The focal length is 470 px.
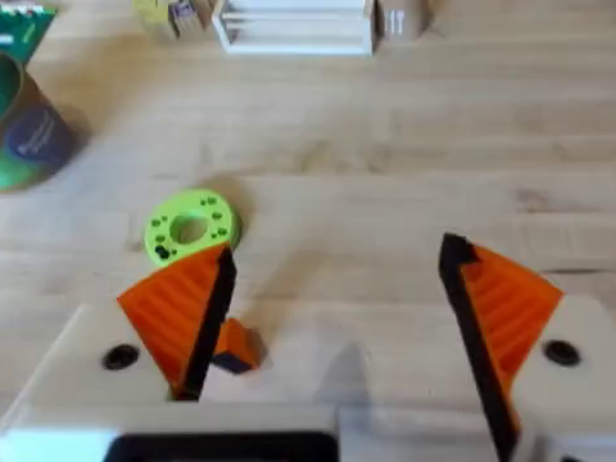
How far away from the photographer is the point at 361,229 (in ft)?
1.412

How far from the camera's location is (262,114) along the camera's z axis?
49.9cm

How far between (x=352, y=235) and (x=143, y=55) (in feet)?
1.129

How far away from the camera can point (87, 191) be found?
0.493 metres

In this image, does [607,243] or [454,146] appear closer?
[607,243]

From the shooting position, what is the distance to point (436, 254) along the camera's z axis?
411 millimetres

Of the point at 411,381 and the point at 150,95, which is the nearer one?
the point at 411,381

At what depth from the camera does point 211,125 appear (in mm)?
504

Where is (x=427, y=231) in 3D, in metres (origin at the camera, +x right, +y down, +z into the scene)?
(0.109, 0.001, 0.420)

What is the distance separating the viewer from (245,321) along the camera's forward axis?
1.360 feet

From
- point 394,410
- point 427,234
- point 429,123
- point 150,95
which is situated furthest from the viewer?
point 150,95

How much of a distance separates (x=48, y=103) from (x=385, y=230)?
1.213 ft

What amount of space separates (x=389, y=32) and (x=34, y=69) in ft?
1.407

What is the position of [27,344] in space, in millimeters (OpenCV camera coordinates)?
(-254, 103, 438)

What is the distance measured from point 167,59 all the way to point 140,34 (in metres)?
0.063

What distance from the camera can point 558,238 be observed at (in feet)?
1.307

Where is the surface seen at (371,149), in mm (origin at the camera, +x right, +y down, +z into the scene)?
(63, -81, 462)

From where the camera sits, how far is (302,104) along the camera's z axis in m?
0.497

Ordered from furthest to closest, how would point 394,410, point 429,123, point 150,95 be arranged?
point 150,95, point 429,123, point 394,410

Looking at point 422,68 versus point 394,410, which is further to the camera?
point 422,68

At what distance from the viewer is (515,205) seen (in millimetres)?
416

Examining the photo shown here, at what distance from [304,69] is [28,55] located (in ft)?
1.153

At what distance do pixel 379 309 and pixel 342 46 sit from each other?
0.300 meters
